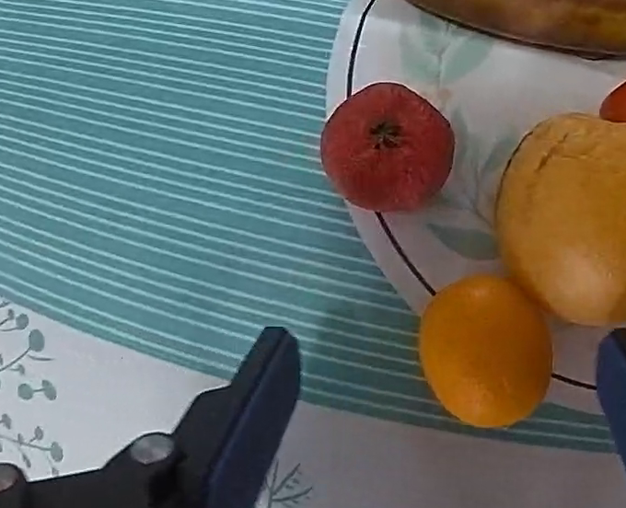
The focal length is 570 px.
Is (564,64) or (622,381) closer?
(622,381)

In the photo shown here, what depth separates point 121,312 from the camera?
158 mm

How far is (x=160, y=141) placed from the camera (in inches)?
6.71

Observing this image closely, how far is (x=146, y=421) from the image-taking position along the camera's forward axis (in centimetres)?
15.0

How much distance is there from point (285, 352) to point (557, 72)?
125 mm

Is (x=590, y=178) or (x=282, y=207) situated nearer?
(x=590, y=178)

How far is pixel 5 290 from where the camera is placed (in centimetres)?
16.3

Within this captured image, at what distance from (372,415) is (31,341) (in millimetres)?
104

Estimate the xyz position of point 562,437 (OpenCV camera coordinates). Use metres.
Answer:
(0.065, 0.052, 0.137)

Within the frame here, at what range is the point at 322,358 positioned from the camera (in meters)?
0.150

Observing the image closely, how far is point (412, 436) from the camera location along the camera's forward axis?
142 millimetres

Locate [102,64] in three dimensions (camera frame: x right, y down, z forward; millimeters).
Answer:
(-76, -62, 181)

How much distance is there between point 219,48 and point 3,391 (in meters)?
0.130

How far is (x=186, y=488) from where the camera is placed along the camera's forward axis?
0.078m

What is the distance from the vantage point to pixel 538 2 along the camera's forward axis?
0.143 meters

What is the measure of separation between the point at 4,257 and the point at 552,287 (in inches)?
6.38

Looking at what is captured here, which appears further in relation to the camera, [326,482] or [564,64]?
[564,64]

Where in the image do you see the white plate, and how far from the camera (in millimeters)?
[389,30], 173 millimeters
